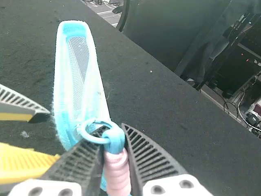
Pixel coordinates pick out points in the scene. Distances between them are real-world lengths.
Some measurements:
Let me check the distance from the point at x=7, y=64 to the point at x=153, y=125. Answer in a sentence.
Answer:
They're about 322 mm apart.
Let me check the distance from the point at x=73, y=16 to the point at x=8, y=132. Answer in a sentence.
Answer:
They're about 369 mm apart.
Let me check the distance from the point at x=228, y=63 to the point at x=185, y=97. Answer in a sentence.
Answer:
They're about 1083 mm apart.
depth of the point at x=8, y=132
Tell me briefly.
Answer:
About 298 mm from the camera.
distance camera the point at x=228, y=63
Tell me briefly.
Answer:
Approximately 1327 mm.
Which one is deeper in the image, the point at x=173, y=187 or the point at x=153, y=125? Answer in a sentence.
Answer:
The point at x=153, y=125 is the farther one.
Tell me which of the point at x=73, y=16 and the point at x=7, y=64 is more distant from the lens. Answer in a sentence.
Answer:
The point at x=73, y=16 is further.
